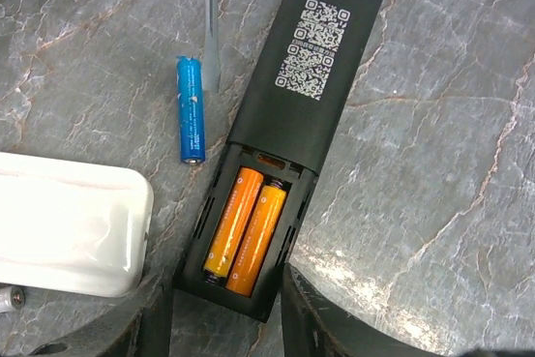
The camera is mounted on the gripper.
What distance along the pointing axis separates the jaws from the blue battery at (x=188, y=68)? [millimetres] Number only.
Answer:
67
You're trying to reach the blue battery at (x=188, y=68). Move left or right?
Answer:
left
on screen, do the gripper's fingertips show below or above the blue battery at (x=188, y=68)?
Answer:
below
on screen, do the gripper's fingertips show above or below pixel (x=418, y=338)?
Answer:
above
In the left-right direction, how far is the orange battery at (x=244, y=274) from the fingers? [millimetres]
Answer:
6 right
